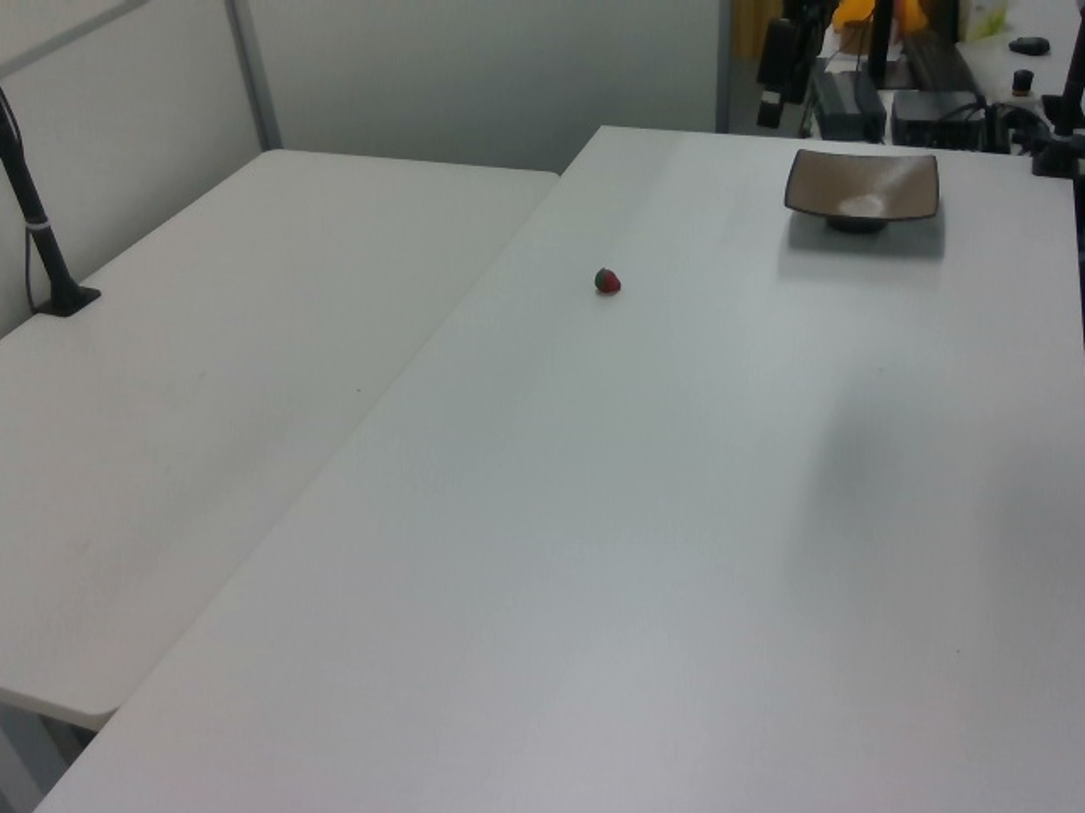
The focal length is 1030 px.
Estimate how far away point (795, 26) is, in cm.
94.2
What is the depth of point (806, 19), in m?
0.972
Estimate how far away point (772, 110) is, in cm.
99.8
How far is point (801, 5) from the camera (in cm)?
95.8
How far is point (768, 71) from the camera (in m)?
0.987
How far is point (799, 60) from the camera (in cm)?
98.0
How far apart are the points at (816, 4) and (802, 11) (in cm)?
1.3
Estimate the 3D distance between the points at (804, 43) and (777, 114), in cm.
6.8
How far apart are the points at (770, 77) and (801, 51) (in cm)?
4.4
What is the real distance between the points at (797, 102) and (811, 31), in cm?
10.9
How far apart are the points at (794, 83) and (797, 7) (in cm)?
12.3
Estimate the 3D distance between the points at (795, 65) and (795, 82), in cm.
9.7
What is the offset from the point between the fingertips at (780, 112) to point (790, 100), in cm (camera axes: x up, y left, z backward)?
2.2, -1.8, -3.3
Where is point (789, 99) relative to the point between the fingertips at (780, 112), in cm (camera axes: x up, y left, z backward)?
2.4, -1.6, -3.3
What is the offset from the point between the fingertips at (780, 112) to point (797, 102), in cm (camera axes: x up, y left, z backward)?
1.9, -2.5, -3.0
